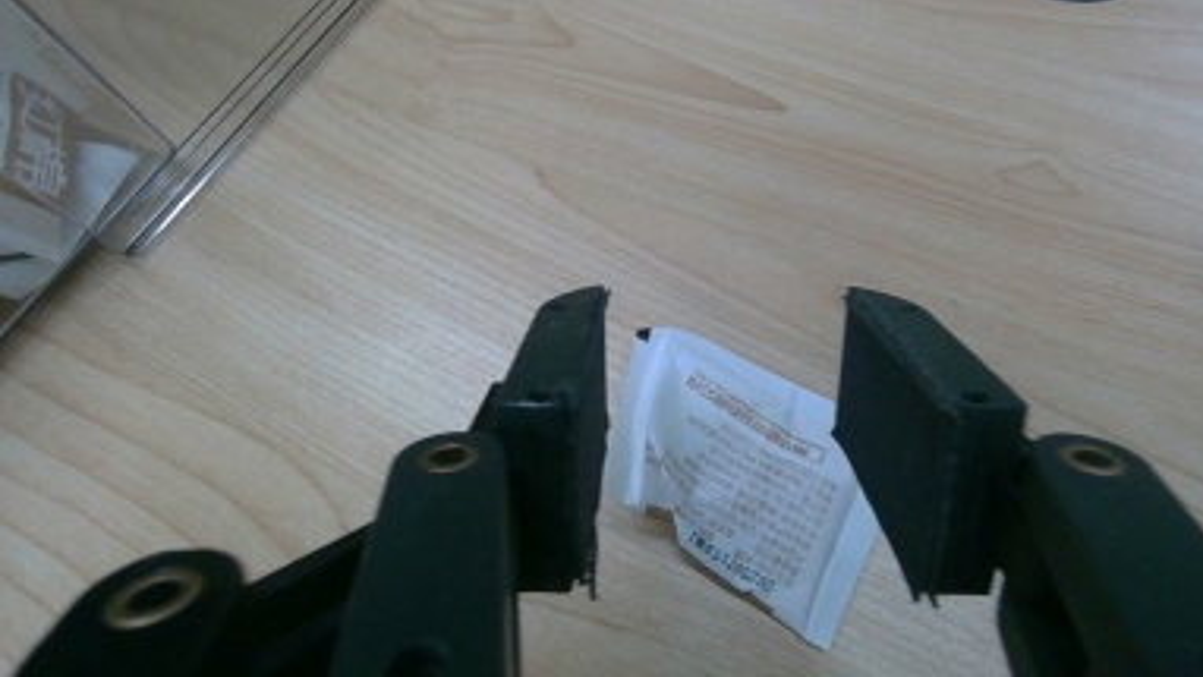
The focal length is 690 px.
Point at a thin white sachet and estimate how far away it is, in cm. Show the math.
Pixel: (725, 448)
Edges: (627, 380), (865, 555)
Span in pixels = √((865 - 627)² + (555 - 380)²) = 295 px
True span ≈ 6.3 cm
Depth = focal length × true span / span in pixels = 690 × 6.3 / 295 = 14.7 cm
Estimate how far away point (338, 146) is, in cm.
20.6
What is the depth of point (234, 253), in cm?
19.0
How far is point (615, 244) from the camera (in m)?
0.185
